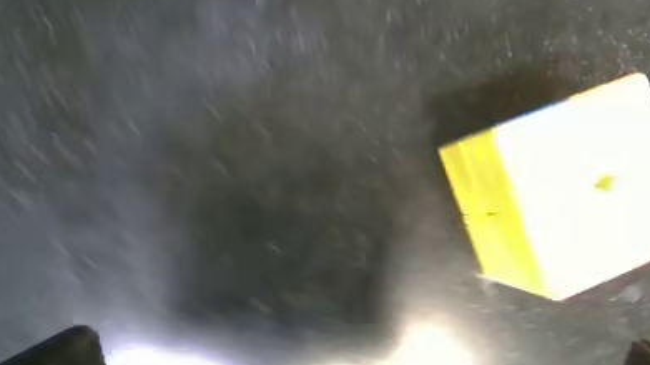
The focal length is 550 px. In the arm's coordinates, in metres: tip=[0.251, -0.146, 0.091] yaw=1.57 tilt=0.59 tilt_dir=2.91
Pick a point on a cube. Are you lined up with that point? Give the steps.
Cube: at (572, 188)
Going straight down, the gripper lands at: (326, 282)
Error right in the image ≈ 0.064 m
Error up in the image ≈ 0.033 m
Image right, in the arm's axes = (cos(yaw), sin(yaw)) = (cos(1.57), sin(1.57)) = (0.001, 1.000)
Image up, in the arm's axes = (-sin(yaw), cos(yaw)) = (-1.000, 0.001)
Move = error right · image right + error up · image up = 0.064 · (0.001, 1.000) + 0.033 · (-1.000, 0.001) = (-0.033, 0.064) m
Goal = tip + move = (0.251, -0.146) + (-0.033, 0.064) = (0.218, -0.082) m
Distance to move = √((-0.033)² + 0.064²) = 0.072 m
Lined up (within 0.02 m)? 0.072 ≥ 0.02, so no
